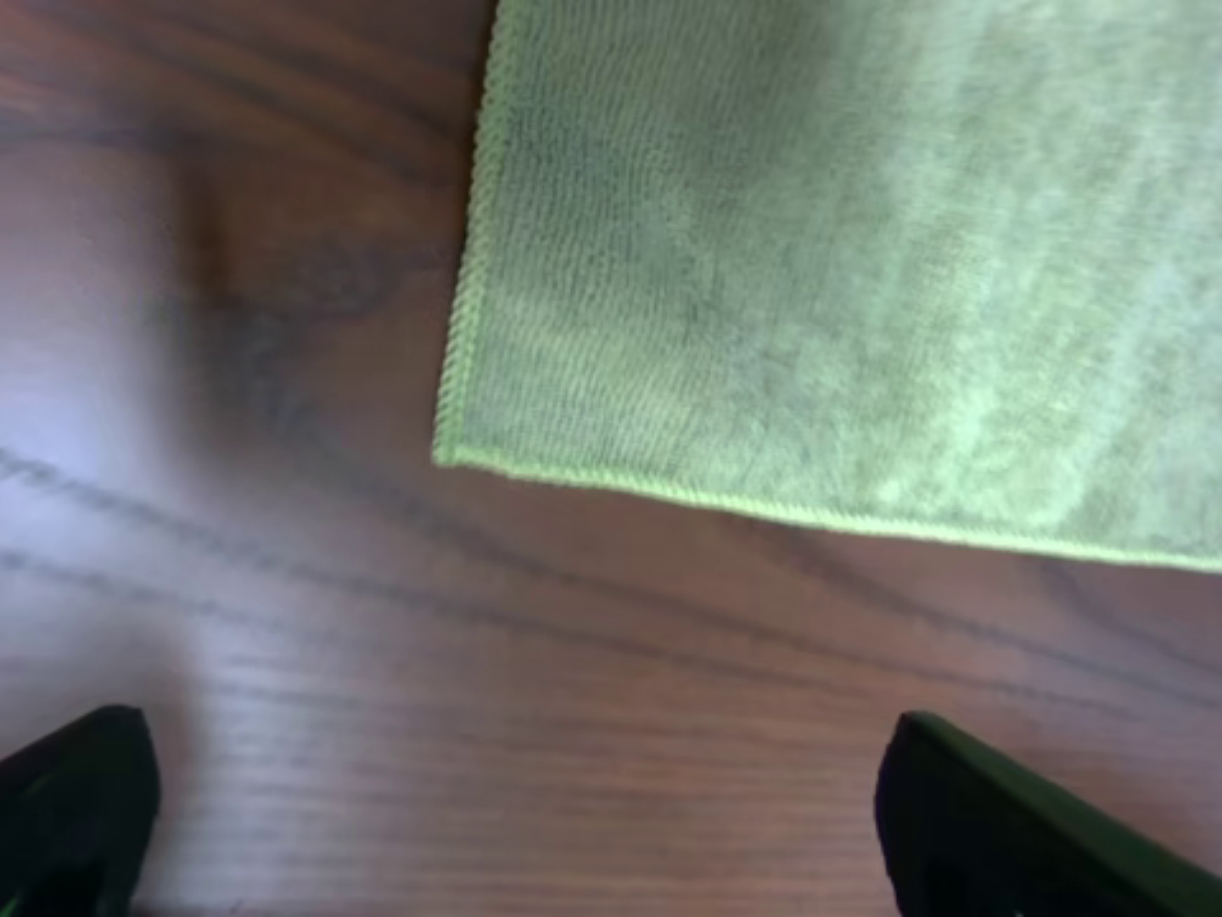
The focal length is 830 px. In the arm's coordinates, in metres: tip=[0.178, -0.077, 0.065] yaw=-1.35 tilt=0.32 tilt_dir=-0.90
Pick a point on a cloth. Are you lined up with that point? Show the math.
Cloth: pixel (892, 271)
Going straight down, the gripper lands at: (392, 506)
Offset right in the picture ~ 0.111 m
Offset up in the picture ~ 0.045 m
Picture right, in the arm's axes = (cos(yaw), sin(yaw)) = (cos(-1.35), sin(-1.35)) = (0.219, -0.976)
Picture up, in the arm's axes = (-sin(yaw), cos(yaw)) = (0.976, 0.219)
Move = offset right * picture right + offset up * picture up = 0.111 * (0.219, -0.976) + 0.045 * (0.976, 0.219) = (0.068, -0.098) m
New position = tip + move = (0.178, -0.077) + (0.068, -0.098) = (0.246, -0.175) m
Length of the move = sqrt(0.068**2 + (-0.098)**2) = 0.119 m
Lined up (within 0.02 m)? 0.119 >= 0.02, so no
